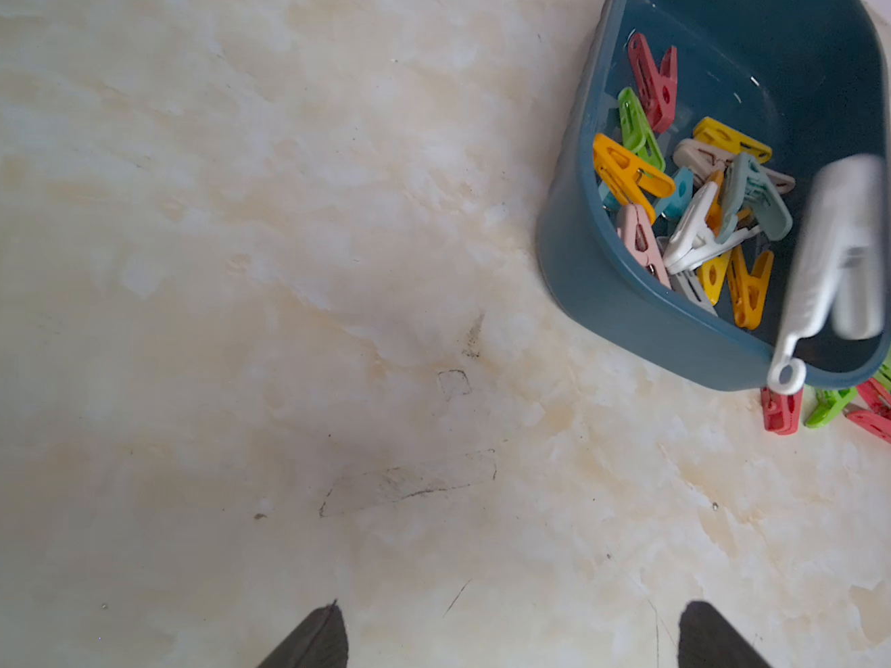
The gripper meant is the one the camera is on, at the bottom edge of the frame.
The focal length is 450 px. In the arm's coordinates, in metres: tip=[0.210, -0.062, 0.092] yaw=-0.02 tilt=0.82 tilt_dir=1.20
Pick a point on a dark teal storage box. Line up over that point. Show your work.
Dark teal storage box: pixel (782, 57)
Going straight down, the gripper lands at: (427, 588)
Offset right in the picture: about 0.207 m
Offset up in the picture: about 0.289 m
Picture right, in the arm's axes = (cos(yaw), sin(yaw)) = (cos(-0.02), sin(-0.02)) = (1.000, -0.020)
Picture up, in the arm's axes = (-sin(yaw), cos(yaw)) = (0.020, 1.000)
Move = offset right * picture right + offset up * picture up = 0.207 * (1.000, -0.020) + 0.289 * (0.020, 1.000) = (0.213, 0.285) m
Goal = tip + move = (0.210, -0.062) + (0.213, 0.285) = (0.423, 0.223) m
Length of the move = sqrt(0.213^2 + 0.285^2) = 0.356 m
Lined up before moving (within 0.02 m)? 0.356 >= 0.02, so no
